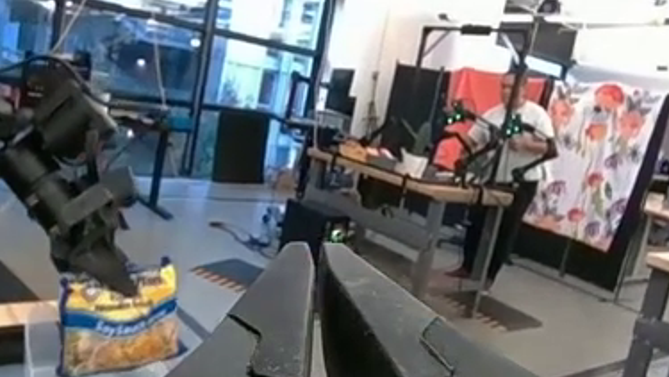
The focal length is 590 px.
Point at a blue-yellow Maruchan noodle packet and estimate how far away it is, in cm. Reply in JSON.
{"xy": [118, 329], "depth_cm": 60.9}
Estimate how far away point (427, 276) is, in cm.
320.8
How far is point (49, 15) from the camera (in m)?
4.23
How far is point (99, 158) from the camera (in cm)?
60.8
